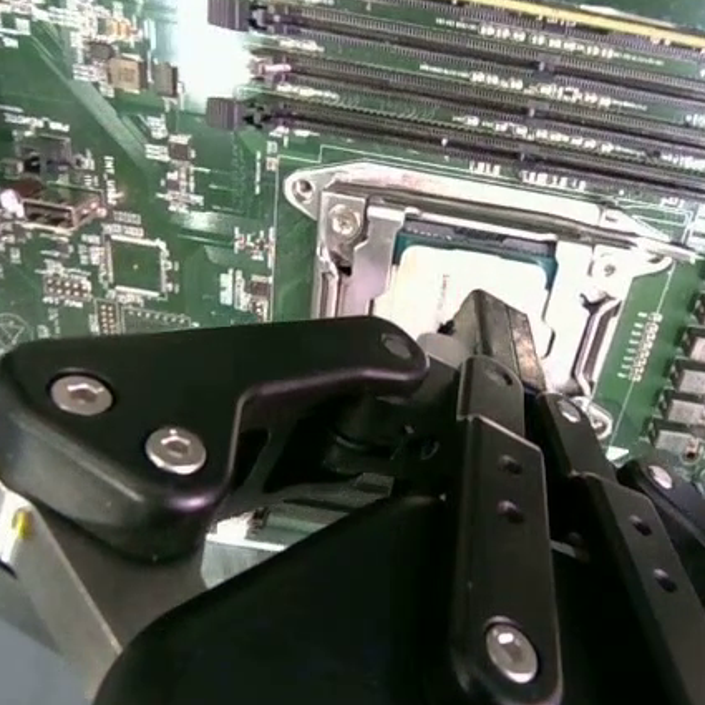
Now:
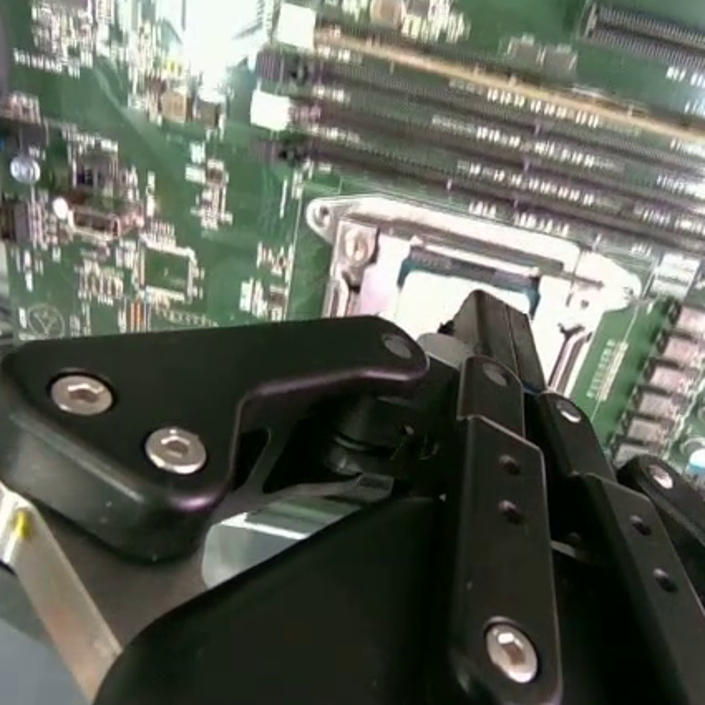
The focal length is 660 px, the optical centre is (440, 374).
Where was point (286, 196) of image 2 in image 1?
[260, 170]
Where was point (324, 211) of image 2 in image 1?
[304, 184]
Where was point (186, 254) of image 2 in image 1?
[156, 245]
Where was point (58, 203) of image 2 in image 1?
[6, 195]
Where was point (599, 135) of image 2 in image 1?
[616, 67]
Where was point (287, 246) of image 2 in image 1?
[267, 227]
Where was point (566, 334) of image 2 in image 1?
[590, 306]
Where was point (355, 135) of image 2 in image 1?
[333, 91]
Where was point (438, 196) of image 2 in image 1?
[433, 156]
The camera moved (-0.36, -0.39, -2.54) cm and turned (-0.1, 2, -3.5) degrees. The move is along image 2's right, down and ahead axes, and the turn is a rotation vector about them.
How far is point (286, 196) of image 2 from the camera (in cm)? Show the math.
Same point in image 1: (260, 170)
Lens distortion: small
With the camera's turn undone = (260, 170) rotated by (0.1, -2, 3.5) degrees = (248, 155)
Parallax in y = 155 - 196 = -41 px
Pixels from centre = 155 - 374 = -219 px
Depth = (focal length × move down - pixels from centre × move ahead) / parallax = (660 × (-0.39) - (-219) × (-2.54)) / (-41) = (-257.4 - 556.26) / (-41) = -813.66 / (-41) = 19.8 cm
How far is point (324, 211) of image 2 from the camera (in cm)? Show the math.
Same point in image 1: (304, 184)
Lens distortion: small
With the camera's turn undone = (304, 184) rotated by (0.1, -2, 3.5) degrees = (292, 173)
Parallax in y = 173 - 211 = -38 px
Pixels from centre = 173 - 374 = -201 px
Depth = (focal length × move down - pixels from centre × move ahead) / parallax = (660 × (-0.39) - (-201) × (-2.54)) / (-38) = (-257.4 - 510.54) / (-38) = -767.94 / (-38) = 20.2 cm
